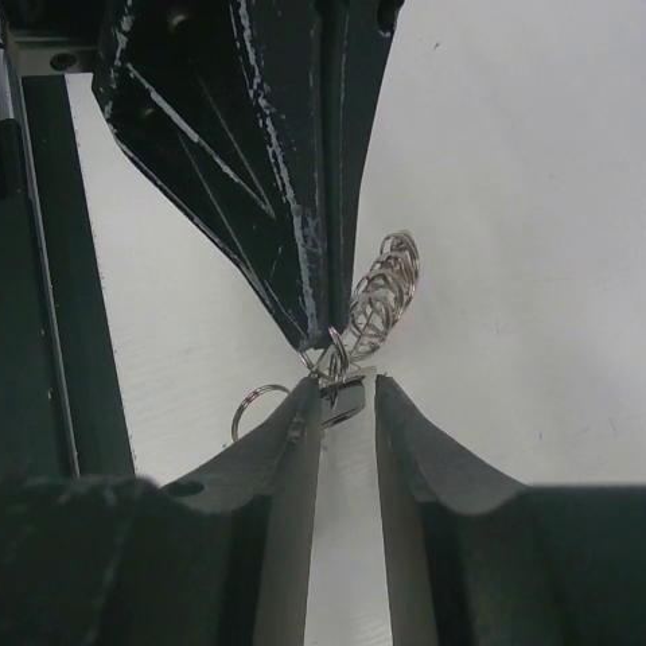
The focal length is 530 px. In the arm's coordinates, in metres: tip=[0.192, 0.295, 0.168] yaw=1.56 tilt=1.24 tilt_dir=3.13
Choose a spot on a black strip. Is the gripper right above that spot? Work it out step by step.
Black strip: at (82, 322)
Going straight down, the gripper lands at: (344, 458)
Offset right in the picture ≈ -0.160 m
Offset up in the picture ≈ 0.079 m
Picture right, in the arm's axes = (cos(yaw), sin(yaw)) = (cos(1.56), sin(1.56)) = (0.011, 1.000)
Picture up, in the arm's axes = (-sin(yaw), cos(yaw)) = (-1.000, 0.011)
Move = offset right × picture right + offset up × picture up = -0.160 × (0.011, 1.000) + 0.079 × (-1.000, 0.011) = (-0.081, -0.159) m
New position = tip + move = (0.192, 0.295) + (-0.081, -0.159) = (0.111, 0.136) m
Distance to move = √((-0.081)² + (-0.159)²) = 0.178 m
Lined up (within 0.02 m)? 0.178 ≥ 0.02, so no
